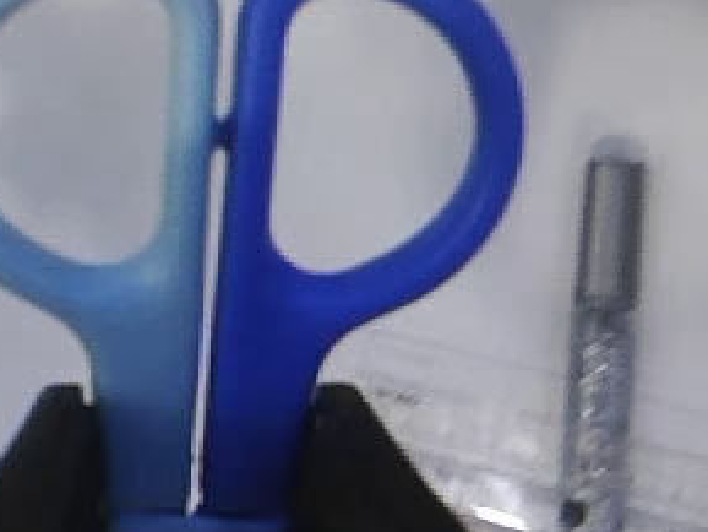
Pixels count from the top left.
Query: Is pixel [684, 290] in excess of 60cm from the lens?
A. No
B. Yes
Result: A
